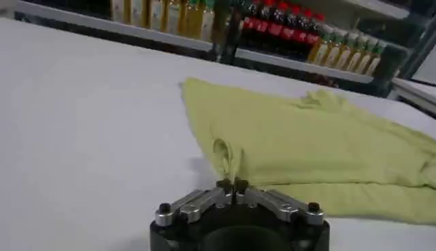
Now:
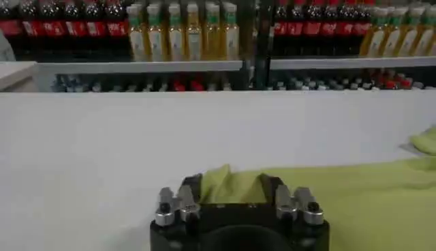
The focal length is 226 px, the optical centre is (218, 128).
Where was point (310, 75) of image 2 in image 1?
[268, 69]
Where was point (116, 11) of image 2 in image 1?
out of view
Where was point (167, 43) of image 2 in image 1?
[148, 11]
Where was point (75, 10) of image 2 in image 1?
out of view
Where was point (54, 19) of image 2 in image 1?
out of view
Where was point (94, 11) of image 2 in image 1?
out of view
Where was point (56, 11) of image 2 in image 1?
out of view
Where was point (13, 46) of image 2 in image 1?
out of view
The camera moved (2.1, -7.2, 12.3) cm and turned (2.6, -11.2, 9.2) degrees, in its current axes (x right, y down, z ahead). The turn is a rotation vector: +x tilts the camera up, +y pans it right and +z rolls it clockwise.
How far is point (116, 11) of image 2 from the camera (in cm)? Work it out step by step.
Match in image 1: out of view, so can't triangulate
Depth by eye ≈ 78.5 cm
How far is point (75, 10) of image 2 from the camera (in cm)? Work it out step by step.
Match in image 1: out of view, so can't triangulate
Depth by eye ≈ 77.1 cm
